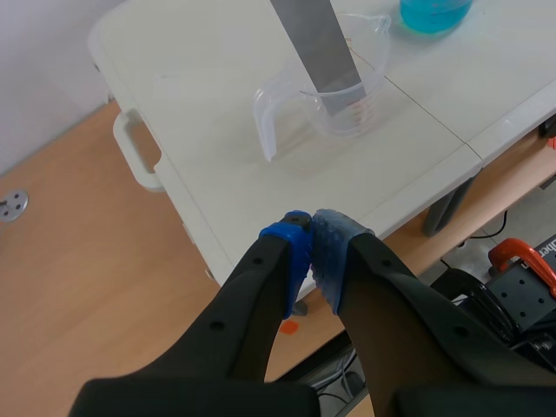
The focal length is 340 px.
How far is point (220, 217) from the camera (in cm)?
35.4
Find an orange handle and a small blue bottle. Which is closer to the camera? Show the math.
Orange handle: at (510, 248), depth ≈ 47.8 cm
Small blue bottle: at (429, 16), depth ≈ 36.7 cm
Compare the depths: 36.7 < 47.8
Closer to the camera: small blue bottle
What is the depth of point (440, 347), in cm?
6.2
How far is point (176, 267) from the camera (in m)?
0.591
